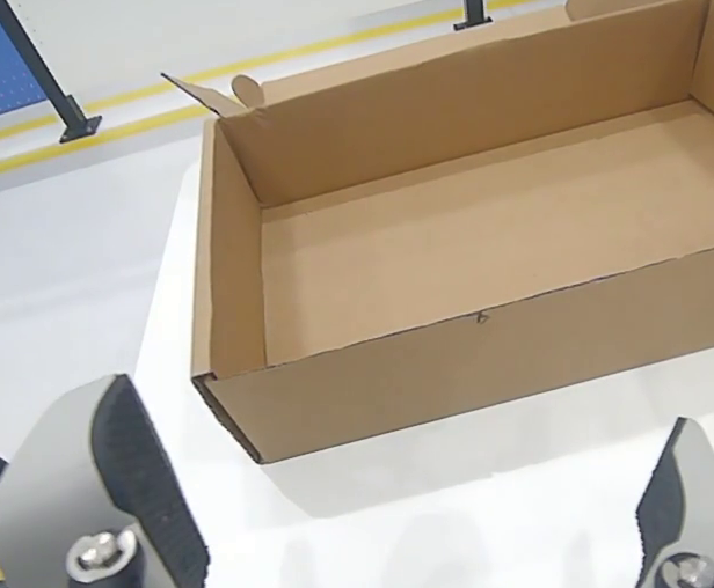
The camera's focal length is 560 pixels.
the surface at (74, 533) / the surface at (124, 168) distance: 1710 mm
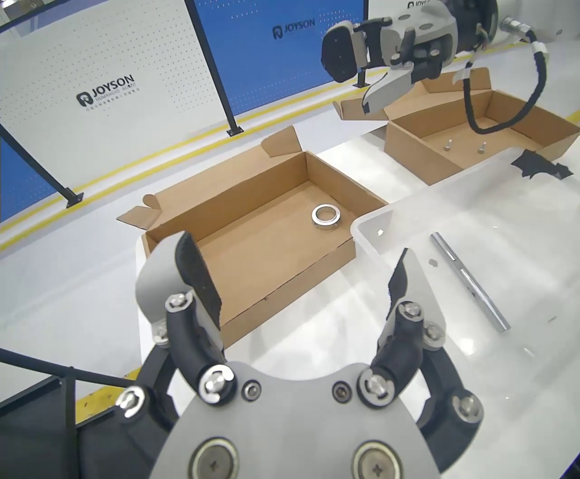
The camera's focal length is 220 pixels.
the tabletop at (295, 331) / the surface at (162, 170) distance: 1684 mm
